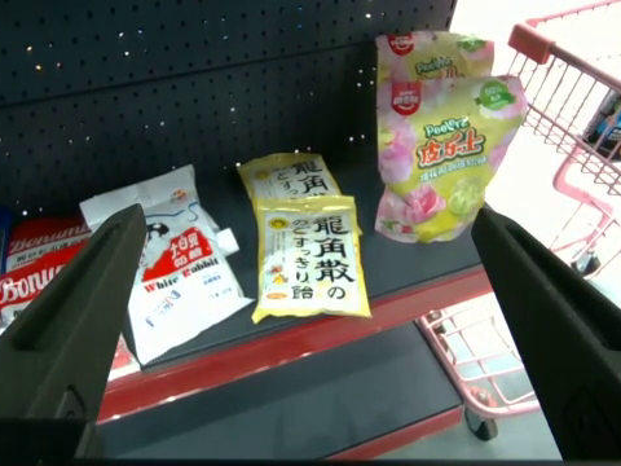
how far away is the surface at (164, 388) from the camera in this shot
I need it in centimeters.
44.6 centimeters.
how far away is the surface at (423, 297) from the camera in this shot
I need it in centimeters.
54.3 centimeters.
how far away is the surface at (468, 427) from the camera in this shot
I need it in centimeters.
90.1 centimeters.
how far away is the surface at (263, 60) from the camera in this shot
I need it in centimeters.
57.2 centimeters.
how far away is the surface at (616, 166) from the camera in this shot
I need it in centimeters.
56.7 centimeters.
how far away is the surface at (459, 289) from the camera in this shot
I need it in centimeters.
56.2 centimeters.
